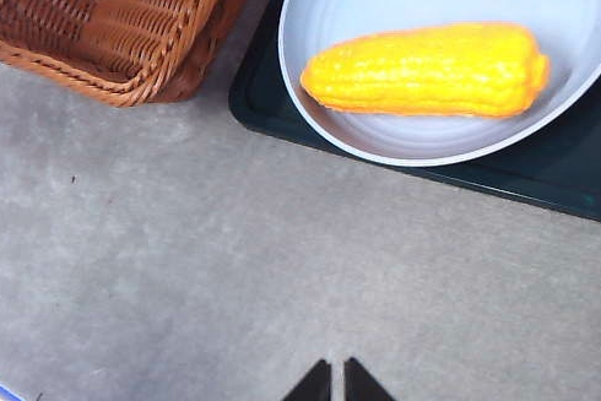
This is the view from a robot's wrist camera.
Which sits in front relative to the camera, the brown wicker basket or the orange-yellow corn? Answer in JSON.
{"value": "orange-yellow corn"}

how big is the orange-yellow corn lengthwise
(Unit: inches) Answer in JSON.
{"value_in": 5}

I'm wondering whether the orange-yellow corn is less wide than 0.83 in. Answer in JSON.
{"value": false}

